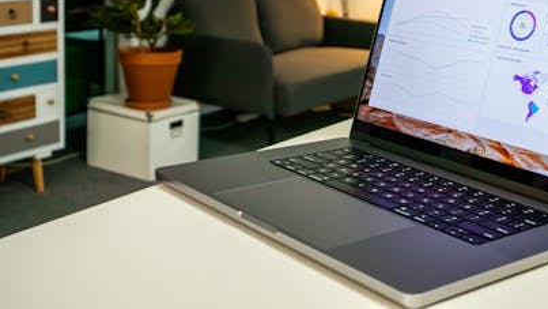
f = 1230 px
From this photo, how wide is the terracotta pot @ (x=148, y=75) in metres? Return JSON.

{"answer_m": 0.22}

Longest side of the white storage box — how long in metres? Return JSON.

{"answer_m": 0.41}

